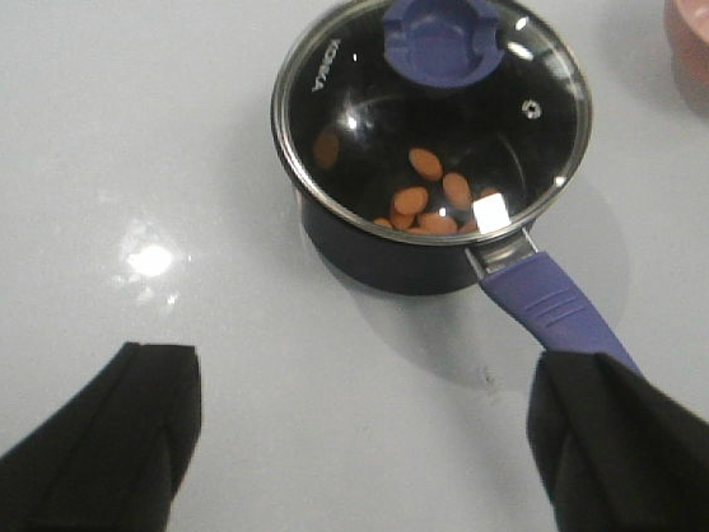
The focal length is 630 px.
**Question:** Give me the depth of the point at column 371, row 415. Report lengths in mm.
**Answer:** 366 millimeters

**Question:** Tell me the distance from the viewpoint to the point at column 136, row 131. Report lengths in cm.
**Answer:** 44.3 centimeters

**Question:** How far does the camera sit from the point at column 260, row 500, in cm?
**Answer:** 34.7 centimeters

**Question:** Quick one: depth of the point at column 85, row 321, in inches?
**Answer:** 15.2 inches

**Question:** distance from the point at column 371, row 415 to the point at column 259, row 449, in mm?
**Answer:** 66 millimeters

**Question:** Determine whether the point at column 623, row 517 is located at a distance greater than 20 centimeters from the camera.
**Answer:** no

